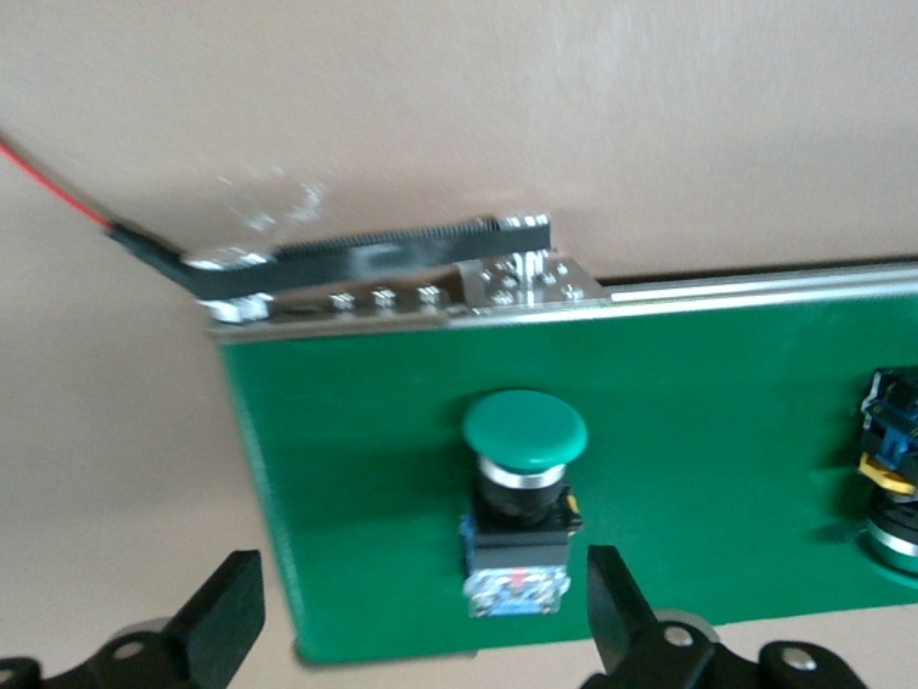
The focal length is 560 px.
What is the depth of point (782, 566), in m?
0.23
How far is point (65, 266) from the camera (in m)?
0.24
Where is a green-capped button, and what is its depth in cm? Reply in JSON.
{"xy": [527, 431], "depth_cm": 18.6}
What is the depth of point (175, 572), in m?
0.30
